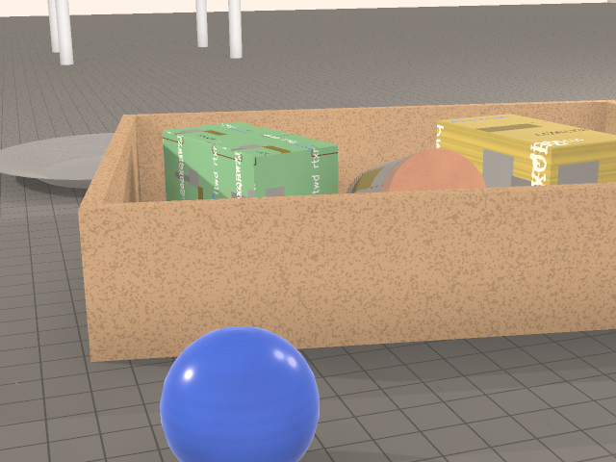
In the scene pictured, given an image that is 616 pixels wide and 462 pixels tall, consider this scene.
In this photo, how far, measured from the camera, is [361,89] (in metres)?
1.456

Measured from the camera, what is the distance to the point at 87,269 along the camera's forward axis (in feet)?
1.358

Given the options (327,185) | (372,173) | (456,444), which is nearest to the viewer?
(456,444)

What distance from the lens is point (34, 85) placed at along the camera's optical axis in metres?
1.568

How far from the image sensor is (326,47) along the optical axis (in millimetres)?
2328

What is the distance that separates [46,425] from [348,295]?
0.152m

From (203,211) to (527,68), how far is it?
1441 millimetres

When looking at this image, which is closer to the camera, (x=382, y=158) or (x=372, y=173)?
(x=372, y=173)

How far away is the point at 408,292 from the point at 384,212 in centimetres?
4.3

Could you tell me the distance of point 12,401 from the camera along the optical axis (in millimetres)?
387

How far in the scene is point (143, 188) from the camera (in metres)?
0.700

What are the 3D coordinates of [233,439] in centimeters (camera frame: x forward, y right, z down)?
(29.1, -2.4, 6.8)

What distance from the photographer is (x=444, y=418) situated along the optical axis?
368 millimetres

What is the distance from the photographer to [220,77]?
1653 mm

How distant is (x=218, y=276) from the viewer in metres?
0.423

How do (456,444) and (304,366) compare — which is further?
(456,444)

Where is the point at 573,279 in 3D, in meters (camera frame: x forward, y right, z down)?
(0.447, 0.133, 0.024)

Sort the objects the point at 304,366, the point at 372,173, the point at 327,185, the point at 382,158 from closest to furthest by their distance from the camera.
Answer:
the point at 304,366 < the point at 372,173 < the point at 327,185 < the point at 382,158

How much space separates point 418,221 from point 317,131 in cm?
29.0

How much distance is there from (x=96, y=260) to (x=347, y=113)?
336 millimetres

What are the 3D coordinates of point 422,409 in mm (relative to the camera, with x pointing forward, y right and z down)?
(375, 48, 75)

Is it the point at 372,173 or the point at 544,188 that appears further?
the point at 372,173

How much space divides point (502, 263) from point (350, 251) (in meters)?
0.077
